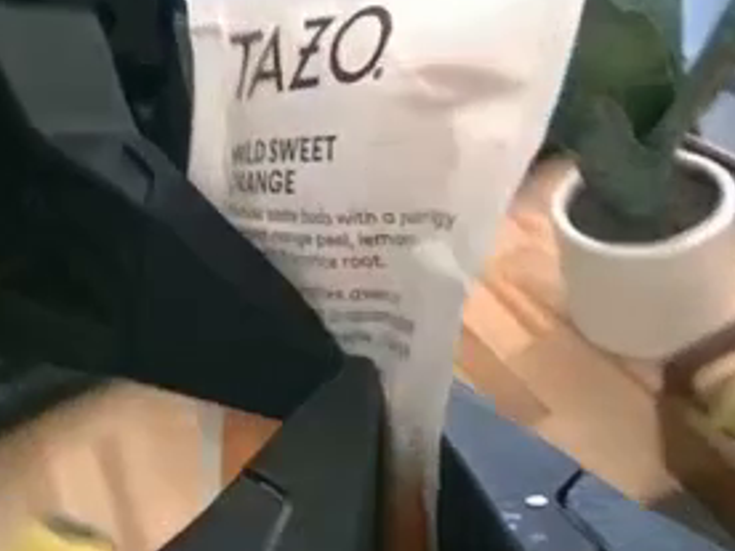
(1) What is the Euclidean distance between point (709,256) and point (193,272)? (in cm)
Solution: Straight line: 37.2 centimeters.
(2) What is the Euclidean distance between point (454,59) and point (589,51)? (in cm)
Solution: Straight line: 28.9 centimeters.
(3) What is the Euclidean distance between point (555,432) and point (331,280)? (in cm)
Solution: Straight line: 37.0 centimeters.
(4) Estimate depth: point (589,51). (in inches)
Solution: I'd say 14.3 inches.
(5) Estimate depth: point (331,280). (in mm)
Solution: Its depth is about 108 millimeters.
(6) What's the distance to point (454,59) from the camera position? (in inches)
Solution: Its depth is about 3.7 inches.
